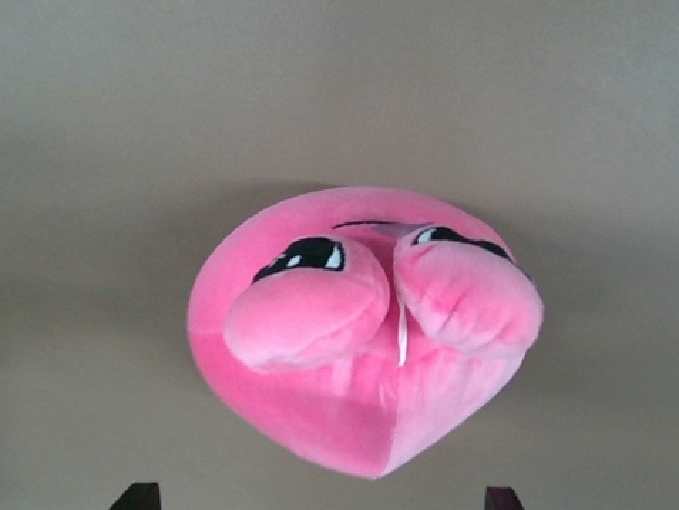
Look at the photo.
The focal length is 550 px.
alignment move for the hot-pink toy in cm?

Right 0.9 cm, up 5.3 cm

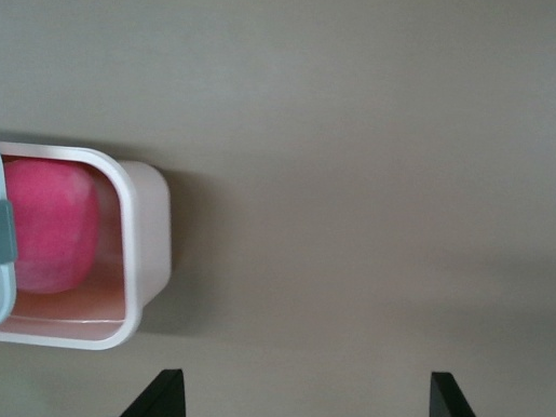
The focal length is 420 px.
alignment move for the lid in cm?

Left 33.2 cm, up 0.9 cm

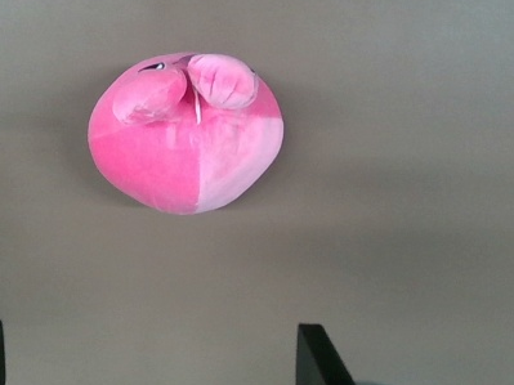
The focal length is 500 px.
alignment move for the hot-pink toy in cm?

Right 1.2 cm, up 5.4 cm

